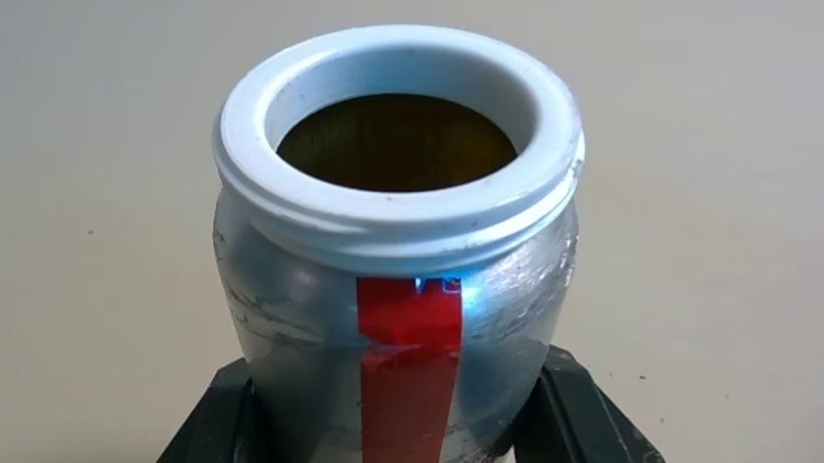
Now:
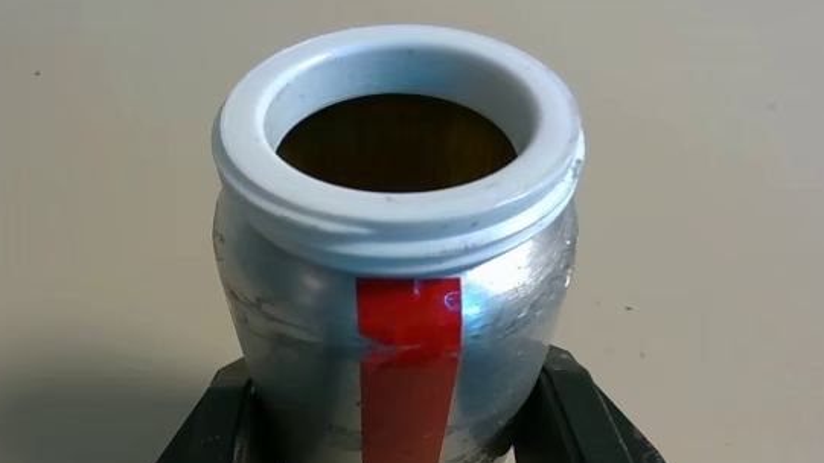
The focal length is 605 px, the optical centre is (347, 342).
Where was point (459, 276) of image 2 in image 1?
moved
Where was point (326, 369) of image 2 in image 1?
on the gripper
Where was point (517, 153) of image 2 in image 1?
on the gripper
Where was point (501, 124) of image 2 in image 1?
on the gripper
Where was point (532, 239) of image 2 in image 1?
on the gripper
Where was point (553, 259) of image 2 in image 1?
on the gripper
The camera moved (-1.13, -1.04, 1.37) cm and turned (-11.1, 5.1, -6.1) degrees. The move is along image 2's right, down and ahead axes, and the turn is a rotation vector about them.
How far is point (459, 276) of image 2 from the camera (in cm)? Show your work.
In image 1: it moved, so can't triangulate
Depth ≈ 6.9 cm
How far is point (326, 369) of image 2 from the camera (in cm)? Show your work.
In image 1: it moves with the camera, so can't triangulate
Depth ≈ 7.7 cm
